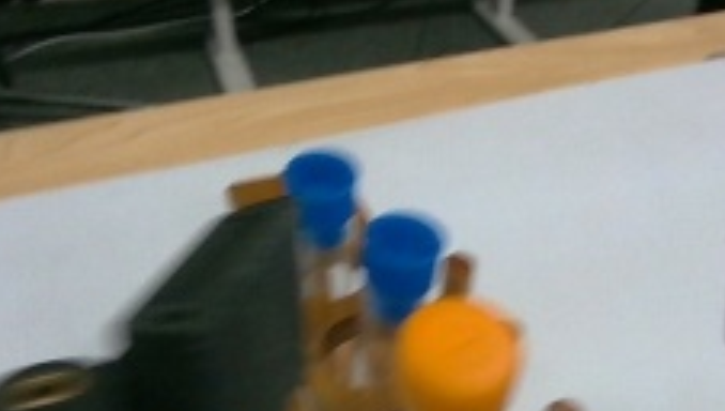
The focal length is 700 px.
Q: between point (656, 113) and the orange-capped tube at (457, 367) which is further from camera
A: Point (656, 113)
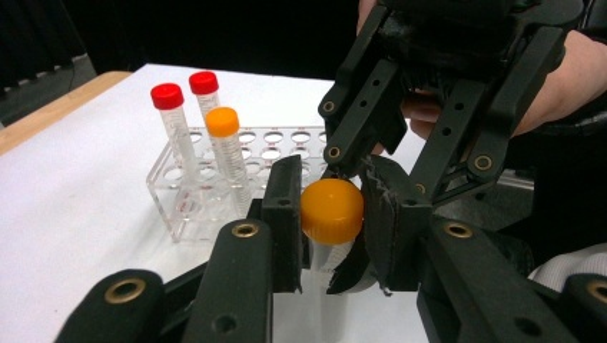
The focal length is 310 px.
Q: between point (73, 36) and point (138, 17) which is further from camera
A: Point (73, 36)
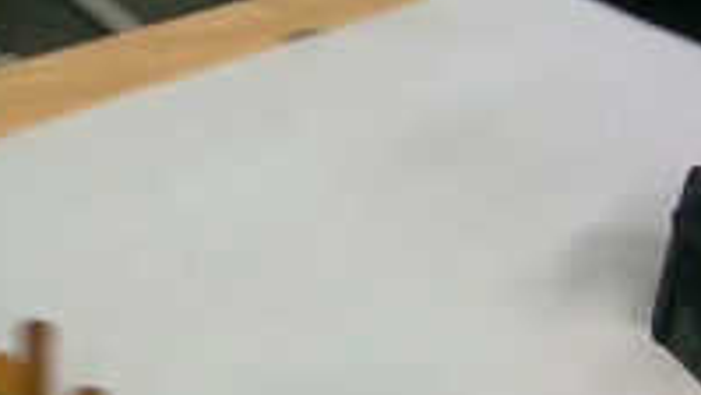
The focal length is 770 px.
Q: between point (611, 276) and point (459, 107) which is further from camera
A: Point (459, 107)
